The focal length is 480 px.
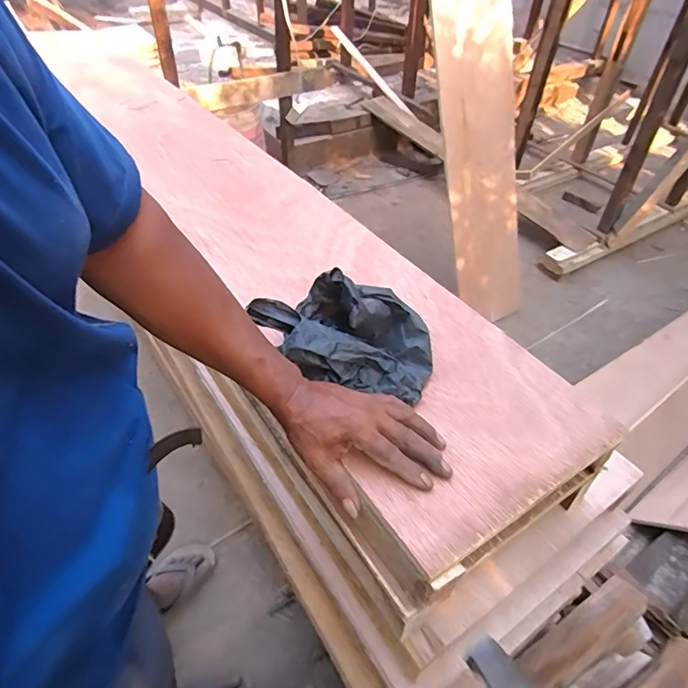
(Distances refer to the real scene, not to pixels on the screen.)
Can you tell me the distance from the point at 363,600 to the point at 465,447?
239 millimetres

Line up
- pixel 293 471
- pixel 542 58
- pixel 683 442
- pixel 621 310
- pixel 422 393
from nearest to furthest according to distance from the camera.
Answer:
pixel 422 393
pixel 293 471
pixel 683 442
pixel 621 310
pixel 542 58

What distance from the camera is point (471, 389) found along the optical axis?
57.1 centimetres

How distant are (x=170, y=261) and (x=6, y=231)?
0.683 ft

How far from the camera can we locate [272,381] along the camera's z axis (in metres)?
0.480

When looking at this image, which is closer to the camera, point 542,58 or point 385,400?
point 385,400

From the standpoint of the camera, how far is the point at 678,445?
154.4cm

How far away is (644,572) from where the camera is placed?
117.9 cm

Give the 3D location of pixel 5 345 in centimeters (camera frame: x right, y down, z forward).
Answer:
(-15.9, 0.1, 22.5)

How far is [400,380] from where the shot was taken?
0.539 meters

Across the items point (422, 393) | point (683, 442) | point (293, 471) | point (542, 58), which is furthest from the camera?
point (542, 58)

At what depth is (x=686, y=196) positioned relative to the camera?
2.360 meters

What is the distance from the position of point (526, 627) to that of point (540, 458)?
11.67 inches

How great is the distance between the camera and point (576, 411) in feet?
1.803

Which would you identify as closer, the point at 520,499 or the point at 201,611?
the point at 520,499

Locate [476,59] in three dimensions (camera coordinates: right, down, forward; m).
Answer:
(0.410, -0.885, 1.480)

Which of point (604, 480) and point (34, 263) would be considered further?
point (604, 480)

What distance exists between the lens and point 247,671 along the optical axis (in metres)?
1.081

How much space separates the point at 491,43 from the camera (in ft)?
4.732

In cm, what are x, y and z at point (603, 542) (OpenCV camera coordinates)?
(36.9, 28.2, 69.2)

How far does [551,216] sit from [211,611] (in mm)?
2023

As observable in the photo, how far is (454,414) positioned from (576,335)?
1.560 metres

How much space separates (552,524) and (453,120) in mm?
1367
